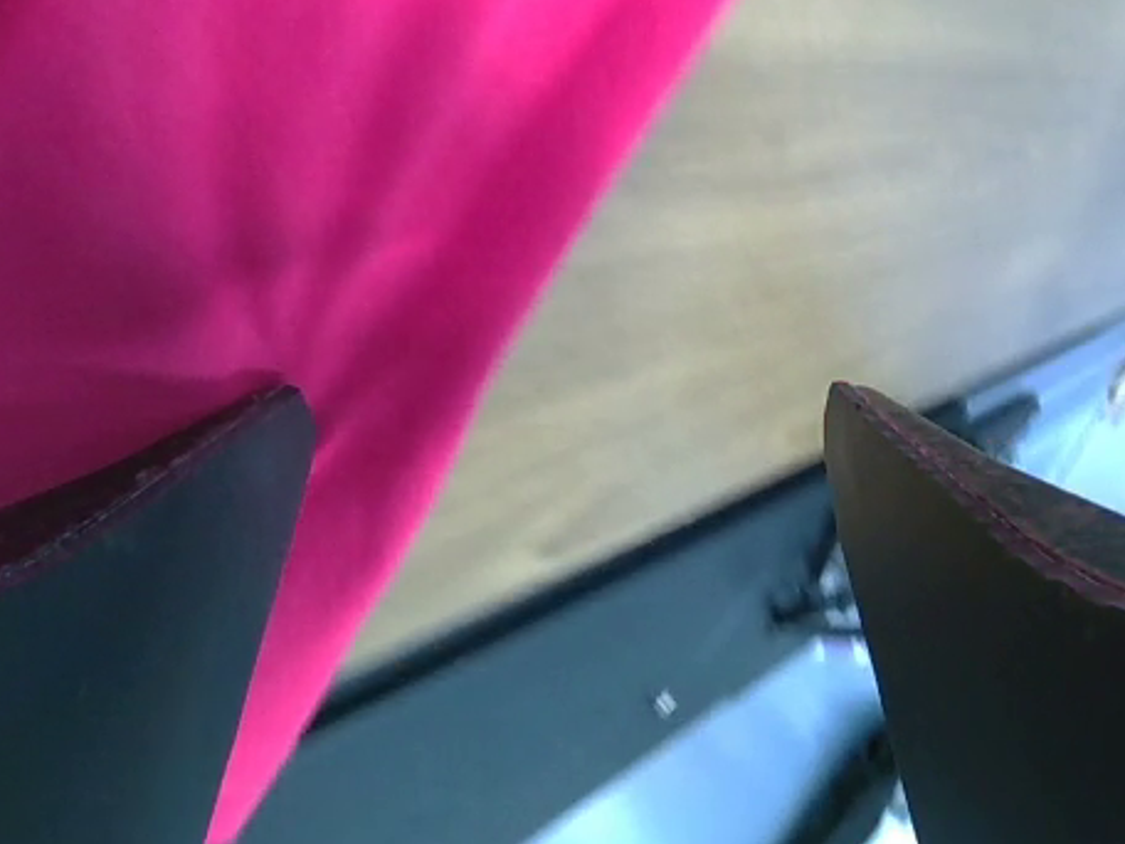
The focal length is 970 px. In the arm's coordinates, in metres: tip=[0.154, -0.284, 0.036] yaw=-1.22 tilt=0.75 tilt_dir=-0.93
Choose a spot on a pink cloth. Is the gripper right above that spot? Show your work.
Pink cloth: pixel (243, 25)
Where the gripper would land: (458, 320)
Error right in the picture ≈ -0.024 m
Error up in the picture ≈ 0.061 m
Picture right, in the arm's axes = (cos(yaw), sin(yaw)) = (cos(-1.22), sin(-1.22)) = (0.344, -0.939)
Picture up, in the arm's axes = (-sin(yaw), cos(yaw)) = (0.939, 0.344)
Move = error right * picture right + error up * picture up = -0.024 * (0.344, -0.939) + 0.061 * (0.939, 0.344) = (0.049, 0.044) m
New position = tip + move = (0.154, -0.284) + (0.049, 0.044) = (0.203, -0.240) m
Distance to move = sqrt(0.049^2 + 0.044^2) = 0.066 m
Lined up (within 0.02 m)? 0.066 >= 0.02, so no
